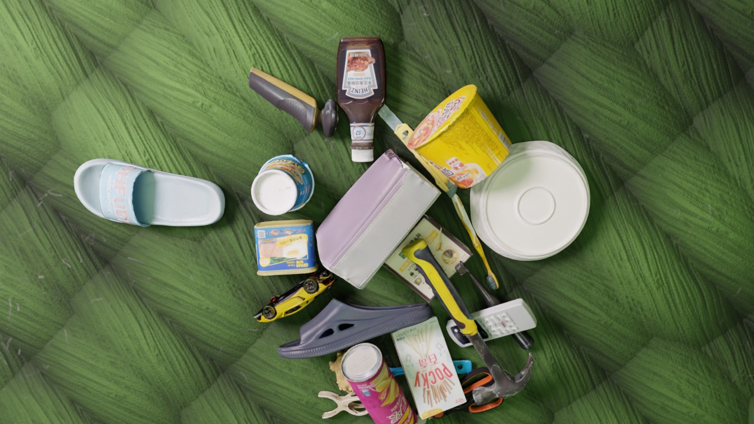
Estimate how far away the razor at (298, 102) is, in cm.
87.3
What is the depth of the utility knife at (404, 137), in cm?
90.0
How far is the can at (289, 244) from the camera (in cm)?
91.2
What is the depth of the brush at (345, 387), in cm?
96.5
